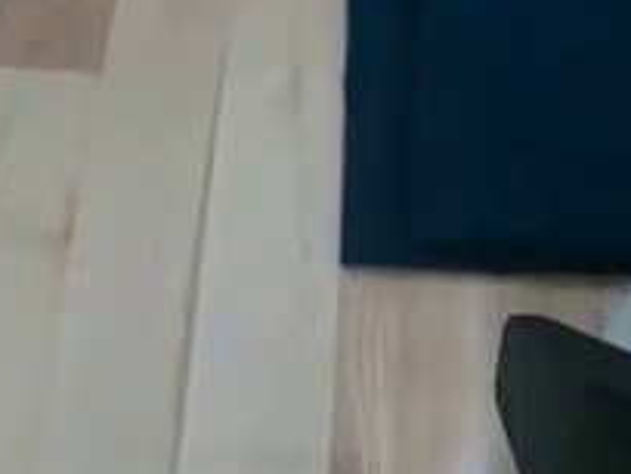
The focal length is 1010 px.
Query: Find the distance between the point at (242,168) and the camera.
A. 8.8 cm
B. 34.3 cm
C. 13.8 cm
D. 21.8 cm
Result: B.
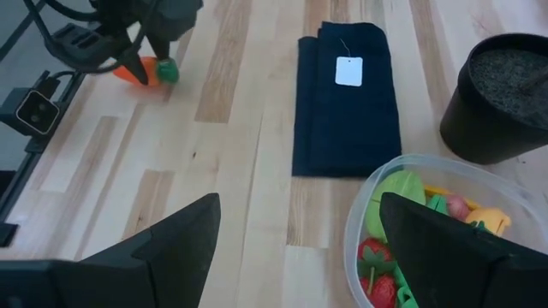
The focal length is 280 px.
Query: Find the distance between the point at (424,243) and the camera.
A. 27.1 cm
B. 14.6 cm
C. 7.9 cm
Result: C.
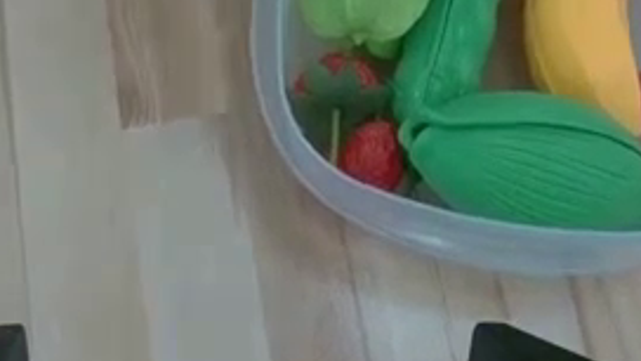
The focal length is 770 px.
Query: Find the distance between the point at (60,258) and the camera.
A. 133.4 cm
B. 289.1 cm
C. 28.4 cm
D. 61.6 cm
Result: C.
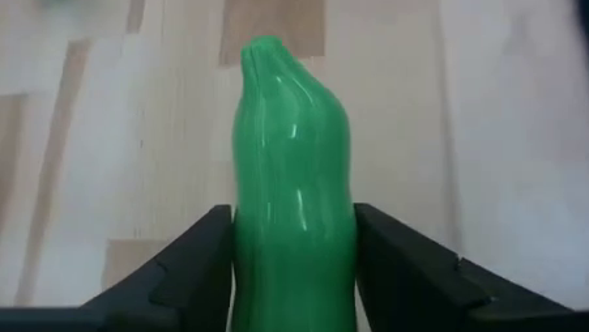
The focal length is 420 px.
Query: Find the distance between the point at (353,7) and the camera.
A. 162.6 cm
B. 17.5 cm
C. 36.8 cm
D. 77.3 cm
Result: B.
